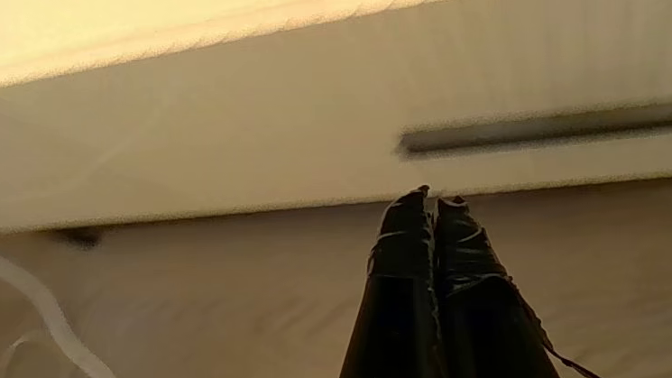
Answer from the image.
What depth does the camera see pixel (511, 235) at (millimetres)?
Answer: 669 millimetres.
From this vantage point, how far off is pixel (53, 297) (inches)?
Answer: 36.8 inches.
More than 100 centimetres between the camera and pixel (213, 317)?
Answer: No.
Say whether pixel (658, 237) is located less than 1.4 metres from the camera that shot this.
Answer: Yes.
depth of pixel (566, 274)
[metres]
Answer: 0.623 metres.
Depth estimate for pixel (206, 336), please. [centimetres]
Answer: 80.0 centimetres.
